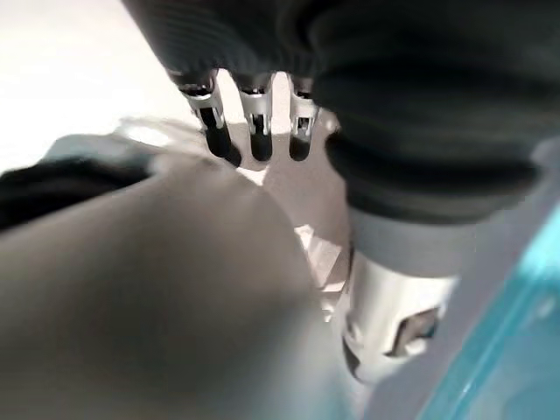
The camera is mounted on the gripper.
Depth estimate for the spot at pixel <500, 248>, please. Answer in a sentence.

Looking through the camera, the spot at pixel <500, 248> is about 43.4 cm away.

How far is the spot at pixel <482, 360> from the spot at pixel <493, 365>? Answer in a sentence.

The 3D distance between the spot at pixel <482, 360> and the spot at pixel <493, 365> comes to 1.4 cm.

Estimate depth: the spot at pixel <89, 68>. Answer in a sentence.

The distance between the lens and the spot at pixel <89, 68> is 50.8 cm.

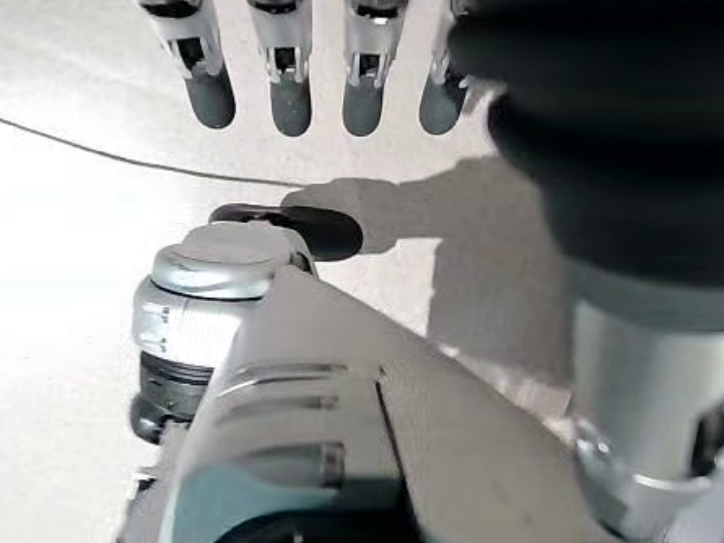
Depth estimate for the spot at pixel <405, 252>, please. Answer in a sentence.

Looking through the camera, the spot at pixel <405, 252> is about 67.3 cm away.

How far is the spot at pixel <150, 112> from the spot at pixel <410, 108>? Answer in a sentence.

The 3D distance between the spot at pixel <150, 112> and the spot at pixel <410, 108> comes to 30.9 cm.

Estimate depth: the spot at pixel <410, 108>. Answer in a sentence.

The distance between the lens and the spot at pixel <410, 108> is 62.5 cm.

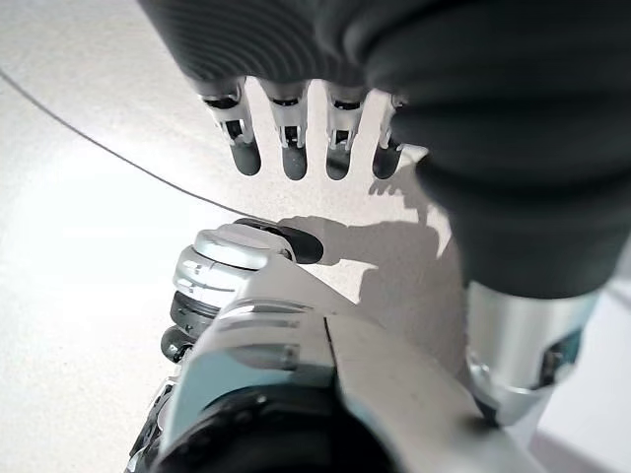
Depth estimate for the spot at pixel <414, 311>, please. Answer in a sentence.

Looking through the camera, the spot at pixel <414, 311> is about 69.6 cm away.

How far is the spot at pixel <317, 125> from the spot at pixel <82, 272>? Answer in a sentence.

The 3D distance between the spot at pixel <317, 125> and the spot at pixel <82, 272> comes to 54.5 cm.

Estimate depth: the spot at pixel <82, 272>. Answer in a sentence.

The distance between the lens and the spot at pixel <82, 272> is 57.9 cm.

